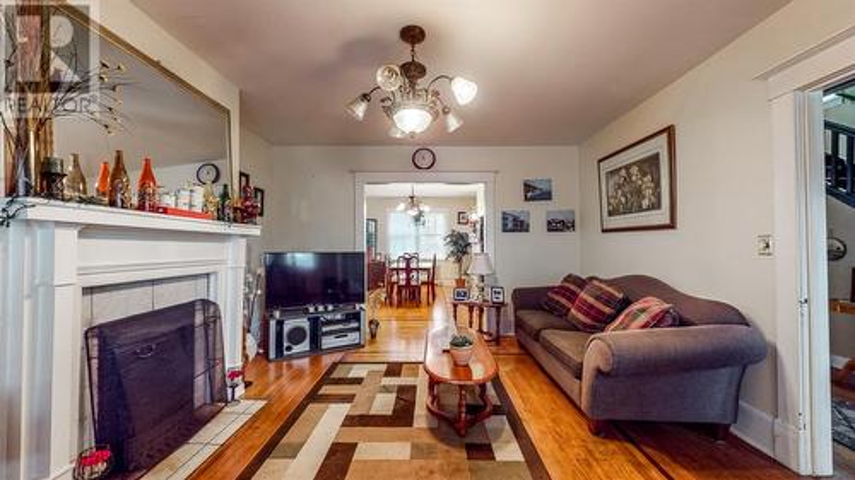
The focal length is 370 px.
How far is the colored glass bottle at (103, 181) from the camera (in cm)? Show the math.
Edge pixels: (104, 161), (102, 199)
Real span: about 17.8 cm
Span in the image = sqrt((104 - 102)^2 + (199 - 161)^2) = 38 px
Distance from the camera = focal length * real span / span in the image = 370 * 17.8 / 38 = 173.3 cm
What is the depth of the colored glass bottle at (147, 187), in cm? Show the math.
Edge pixels: (148, 157), (147, 211)
Real span: about 27.6 cm
Span in the image = sqrt((148 - 147)^2 + (211 - 157)^2) = 54 px
Distance from the camera = focal length * real span / span in the image = 370 * 27.6 / 54 = 189.1 cm
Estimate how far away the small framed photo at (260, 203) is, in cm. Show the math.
Edge pixels: (258, 186), (262, 217)
Real span: about 34.5 cm
Span in the image = sqrt((262 - 258)^2 + (217 - 186)^2) = 31 px
Distance from the camera = focal length * real span / span in the image = 370 * 34.5 / 31 = 411.8 cm
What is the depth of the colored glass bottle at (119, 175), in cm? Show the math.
Edge pixels: (122, 150), (119, 207)
Real span: about 26.9 cm
Span in the image = sqrt((122 - 119)^2 + (207 - 150)^2) = 57 px
Distance from the camera = focal length * real span / span in the image = 370 * 26.9 / 57 = 174.6 cm
